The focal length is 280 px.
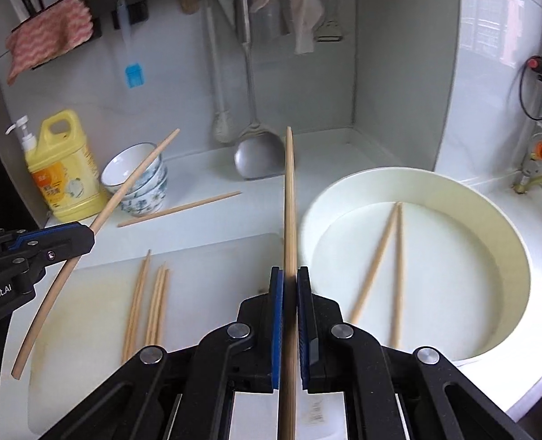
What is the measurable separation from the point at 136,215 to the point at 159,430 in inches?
18.44

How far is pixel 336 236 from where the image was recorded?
361mm

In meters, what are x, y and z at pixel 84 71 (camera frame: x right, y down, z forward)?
(-0.359, -0.274, 0.376)

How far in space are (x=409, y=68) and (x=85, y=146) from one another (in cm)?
58.0

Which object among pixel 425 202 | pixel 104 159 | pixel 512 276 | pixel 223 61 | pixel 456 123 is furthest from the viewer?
pixel 104 159

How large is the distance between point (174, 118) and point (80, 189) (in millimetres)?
234

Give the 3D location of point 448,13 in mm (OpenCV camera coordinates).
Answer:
(218, -259, 217)

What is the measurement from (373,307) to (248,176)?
1.083 ft

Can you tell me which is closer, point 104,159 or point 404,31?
point 404,31

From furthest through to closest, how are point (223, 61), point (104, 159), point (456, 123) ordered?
point (104, 159) → point (223, 61) → point (456, 123)

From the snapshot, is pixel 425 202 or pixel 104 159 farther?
pixel 104 159

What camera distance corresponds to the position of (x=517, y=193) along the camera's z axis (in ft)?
1.369

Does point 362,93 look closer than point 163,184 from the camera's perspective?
No

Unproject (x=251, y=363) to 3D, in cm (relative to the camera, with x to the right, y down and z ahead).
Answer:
(-0.6, 3.9, 6.8)

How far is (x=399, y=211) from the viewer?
37.7 centimetres

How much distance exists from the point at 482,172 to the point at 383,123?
0.217 metres

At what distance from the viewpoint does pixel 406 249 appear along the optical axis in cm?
33.0

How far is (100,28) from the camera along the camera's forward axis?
331 mm

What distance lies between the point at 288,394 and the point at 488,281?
0.330 meters

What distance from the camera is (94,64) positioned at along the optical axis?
1.230 feet

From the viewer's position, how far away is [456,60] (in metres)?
0.249

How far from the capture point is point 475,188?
0.402 m

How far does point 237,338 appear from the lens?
73 millimetres
